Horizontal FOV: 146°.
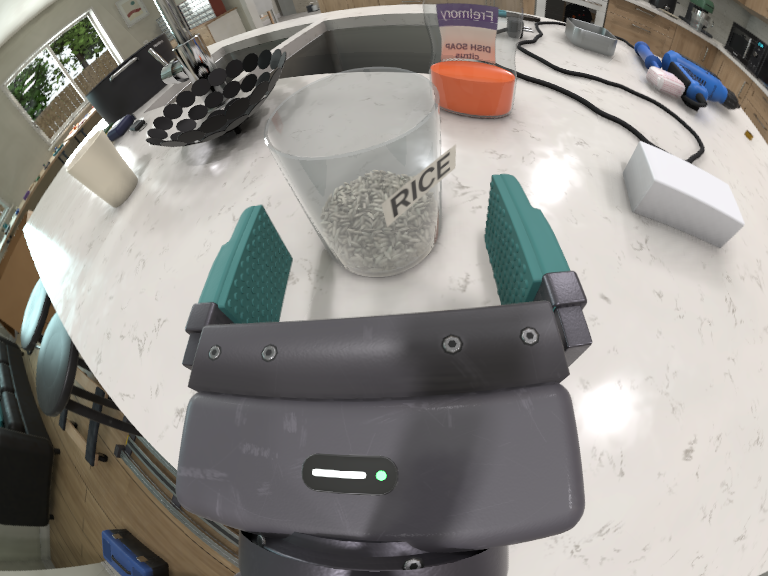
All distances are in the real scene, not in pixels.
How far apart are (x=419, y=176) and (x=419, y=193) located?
0.034ft

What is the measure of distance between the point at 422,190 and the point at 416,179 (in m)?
0.010

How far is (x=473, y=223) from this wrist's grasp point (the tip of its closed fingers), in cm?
9.8

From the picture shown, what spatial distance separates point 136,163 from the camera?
36.3 cm

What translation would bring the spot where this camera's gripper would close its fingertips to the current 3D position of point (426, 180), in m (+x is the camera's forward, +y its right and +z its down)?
(0.003, 0.022, -0.019)

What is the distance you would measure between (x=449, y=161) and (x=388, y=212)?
0.042 m

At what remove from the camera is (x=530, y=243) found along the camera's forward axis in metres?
0.084

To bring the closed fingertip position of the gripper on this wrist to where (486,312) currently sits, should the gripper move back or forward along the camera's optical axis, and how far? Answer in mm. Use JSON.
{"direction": "back", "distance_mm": 62}

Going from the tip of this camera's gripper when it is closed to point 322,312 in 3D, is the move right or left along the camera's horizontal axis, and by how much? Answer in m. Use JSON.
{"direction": "left", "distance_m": 0.037}

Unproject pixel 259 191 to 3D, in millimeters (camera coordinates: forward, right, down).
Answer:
(250, -114, -89)

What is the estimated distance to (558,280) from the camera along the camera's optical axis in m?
0.073

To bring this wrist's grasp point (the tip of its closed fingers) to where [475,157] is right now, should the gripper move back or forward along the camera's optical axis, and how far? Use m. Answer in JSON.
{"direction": "forward", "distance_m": 0.100}

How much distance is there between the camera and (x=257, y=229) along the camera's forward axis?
4.50 inches

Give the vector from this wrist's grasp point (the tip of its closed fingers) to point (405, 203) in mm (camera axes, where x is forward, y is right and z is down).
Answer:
(3, 12, -8)

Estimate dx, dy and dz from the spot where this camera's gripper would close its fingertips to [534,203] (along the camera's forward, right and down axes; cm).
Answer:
(7.2, 11.5, -3.3)

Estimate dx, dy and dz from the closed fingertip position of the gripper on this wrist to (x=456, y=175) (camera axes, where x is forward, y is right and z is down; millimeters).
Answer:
(93, 59, -59)

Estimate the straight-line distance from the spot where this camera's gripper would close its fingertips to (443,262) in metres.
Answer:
0.076

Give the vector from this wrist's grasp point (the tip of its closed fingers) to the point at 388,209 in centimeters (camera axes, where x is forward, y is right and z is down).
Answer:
(-0.4, 0.4, -0.3)

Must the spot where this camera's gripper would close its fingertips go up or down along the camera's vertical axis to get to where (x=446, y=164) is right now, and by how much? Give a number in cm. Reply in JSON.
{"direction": "up", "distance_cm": 3.0}

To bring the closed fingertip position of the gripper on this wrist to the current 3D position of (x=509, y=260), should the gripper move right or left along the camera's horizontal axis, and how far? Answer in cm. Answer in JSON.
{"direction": "right", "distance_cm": 4.6}
